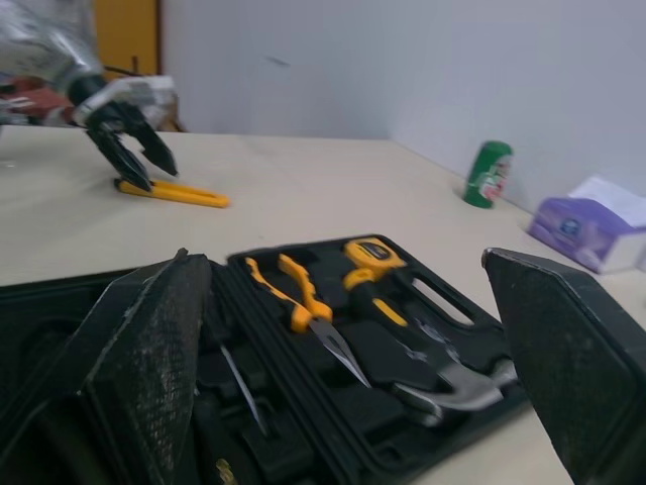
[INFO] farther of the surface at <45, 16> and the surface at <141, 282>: surface at <45, 16>
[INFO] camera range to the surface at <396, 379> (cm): 26
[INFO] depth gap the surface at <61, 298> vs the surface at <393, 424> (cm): 4
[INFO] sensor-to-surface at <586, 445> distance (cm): 6
